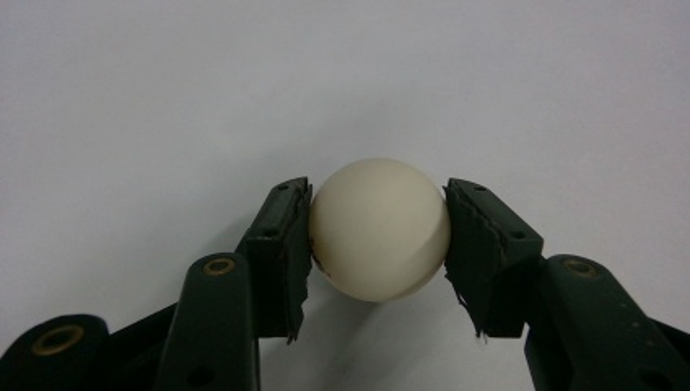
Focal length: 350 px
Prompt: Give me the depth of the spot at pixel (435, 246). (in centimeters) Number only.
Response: 8.1

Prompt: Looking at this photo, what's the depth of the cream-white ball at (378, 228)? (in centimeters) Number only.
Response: 7.6

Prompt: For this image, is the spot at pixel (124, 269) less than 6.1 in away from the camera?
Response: Yes

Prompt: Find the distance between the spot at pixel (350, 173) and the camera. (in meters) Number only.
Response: 0.084

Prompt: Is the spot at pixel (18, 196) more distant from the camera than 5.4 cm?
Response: Yes

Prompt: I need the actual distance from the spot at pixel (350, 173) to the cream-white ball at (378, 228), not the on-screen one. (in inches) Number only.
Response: 0.6

